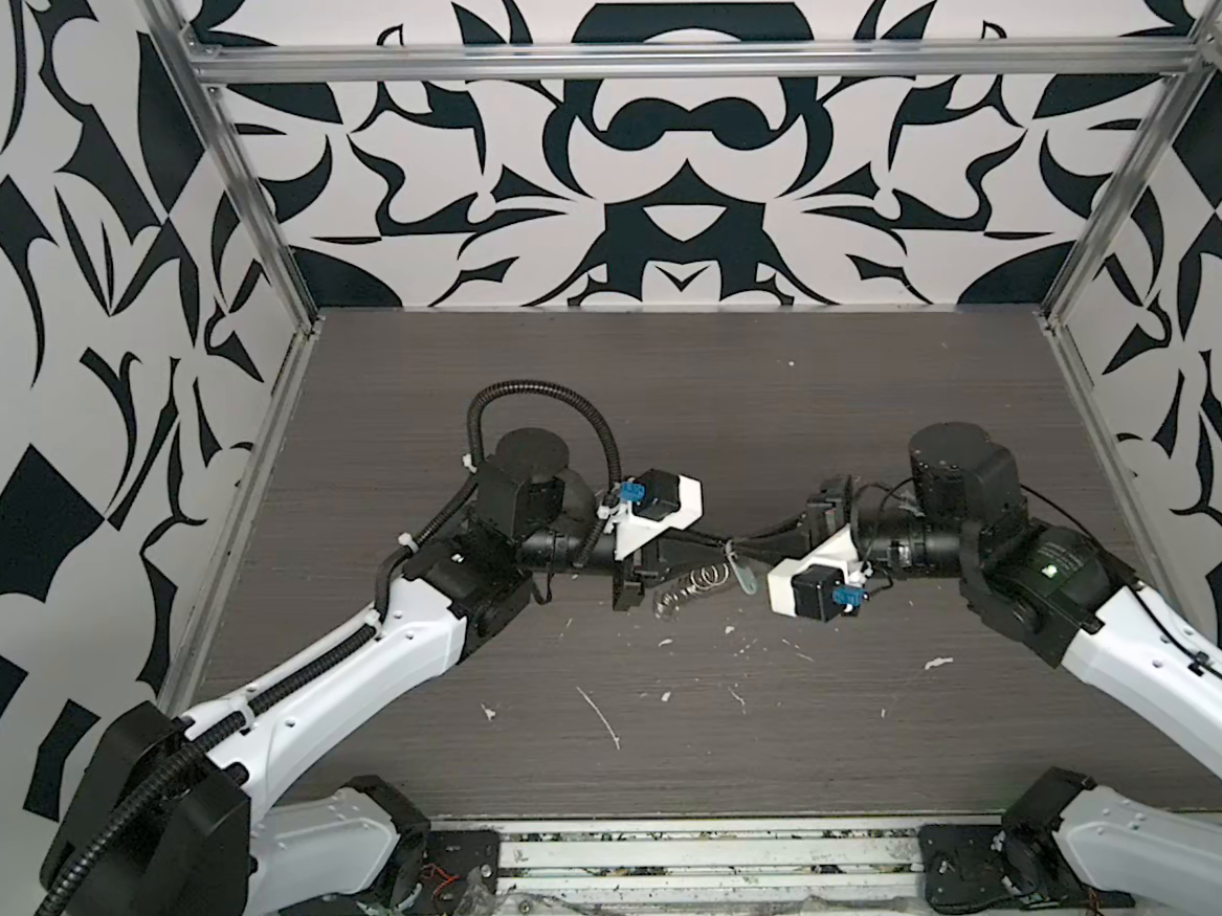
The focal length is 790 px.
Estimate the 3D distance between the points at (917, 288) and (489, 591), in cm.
91.9
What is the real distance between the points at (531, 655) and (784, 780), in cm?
30.0
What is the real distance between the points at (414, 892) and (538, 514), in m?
0.41
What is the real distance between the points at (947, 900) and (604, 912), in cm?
31.9
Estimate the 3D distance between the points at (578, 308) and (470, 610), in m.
0.76
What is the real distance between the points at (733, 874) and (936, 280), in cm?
87.8
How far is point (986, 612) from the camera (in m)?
0.55
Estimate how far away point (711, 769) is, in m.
0.82
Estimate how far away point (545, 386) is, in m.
0.54
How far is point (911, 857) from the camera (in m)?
0.77
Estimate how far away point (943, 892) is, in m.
0.74
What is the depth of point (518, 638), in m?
0.90
